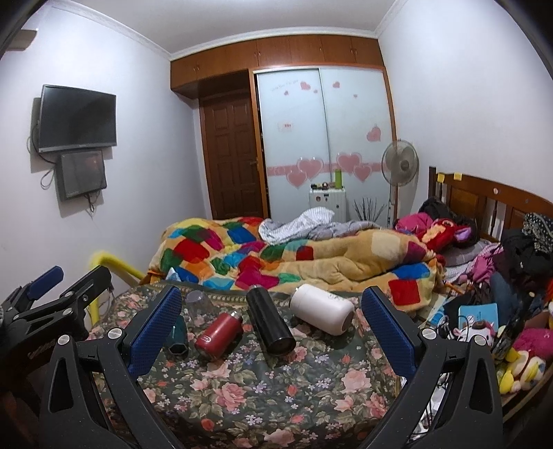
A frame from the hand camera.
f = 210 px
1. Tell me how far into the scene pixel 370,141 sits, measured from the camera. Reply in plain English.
Looking through the camera, pixel 370,141 is about 6.5 feet away.
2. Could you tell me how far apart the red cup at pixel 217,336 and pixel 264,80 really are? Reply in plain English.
The distance separating the red cup at pixel 217,336 and pixel 264,80 is roughly 7.9 feet.
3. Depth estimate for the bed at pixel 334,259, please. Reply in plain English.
The estimated depth of the bed at pixel 334,259 from the camera is 2.6 feet.
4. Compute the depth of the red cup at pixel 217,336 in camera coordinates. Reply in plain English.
In this image, the depth of the red cup at pixel 217,336 is roughly 1.3 feet.
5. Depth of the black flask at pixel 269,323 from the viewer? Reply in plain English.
Relative to the camera, the black flask at pixel 269,323 sits at a depth of 1.3 feet.
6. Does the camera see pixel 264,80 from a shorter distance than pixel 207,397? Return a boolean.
False
